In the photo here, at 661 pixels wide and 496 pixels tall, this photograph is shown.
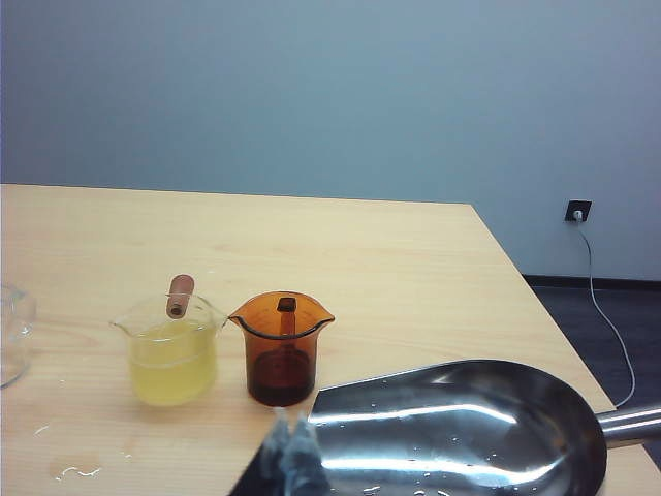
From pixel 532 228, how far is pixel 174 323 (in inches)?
75.90

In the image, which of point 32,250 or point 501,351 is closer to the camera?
point 501,351

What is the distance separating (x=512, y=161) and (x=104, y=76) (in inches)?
61.85

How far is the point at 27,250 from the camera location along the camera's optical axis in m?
0.527

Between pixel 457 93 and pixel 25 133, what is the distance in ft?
5.344

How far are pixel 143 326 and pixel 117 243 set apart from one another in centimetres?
24.7

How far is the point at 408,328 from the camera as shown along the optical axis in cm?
42.5

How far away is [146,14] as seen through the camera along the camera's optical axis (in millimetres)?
1601

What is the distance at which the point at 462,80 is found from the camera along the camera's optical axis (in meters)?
1.738

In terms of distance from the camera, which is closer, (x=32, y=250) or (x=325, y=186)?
(x=32, y=250)

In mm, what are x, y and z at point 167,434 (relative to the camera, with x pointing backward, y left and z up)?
(-305, 109, -121)

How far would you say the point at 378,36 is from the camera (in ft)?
5.468

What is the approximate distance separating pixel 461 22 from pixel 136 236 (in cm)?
148.5

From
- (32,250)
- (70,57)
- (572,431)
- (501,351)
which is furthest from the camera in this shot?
(70,57)

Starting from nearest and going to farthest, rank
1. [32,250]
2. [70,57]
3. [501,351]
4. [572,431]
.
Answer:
[572,431] → [501,351] → [32,250] → [70,57]

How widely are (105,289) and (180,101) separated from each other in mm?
1443

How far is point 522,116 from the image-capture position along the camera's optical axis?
1798mm

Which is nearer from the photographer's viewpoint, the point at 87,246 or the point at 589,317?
the point at 87,246

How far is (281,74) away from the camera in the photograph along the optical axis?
67.70 inches

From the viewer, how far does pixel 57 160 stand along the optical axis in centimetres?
180.2

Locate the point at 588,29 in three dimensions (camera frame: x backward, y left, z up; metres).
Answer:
(-1.660, -0.887, 0.764)

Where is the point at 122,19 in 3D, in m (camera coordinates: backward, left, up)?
(-1.606, 0.729, 0.774)

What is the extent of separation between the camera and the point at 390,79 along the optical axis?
1735mm
